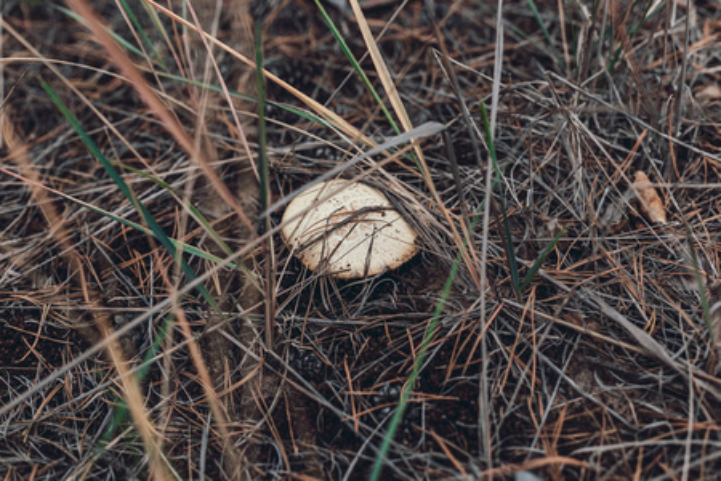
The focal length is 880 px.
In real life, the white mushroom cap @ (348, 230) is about 3 inches long.
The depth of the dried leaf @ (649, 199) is 19 inches.
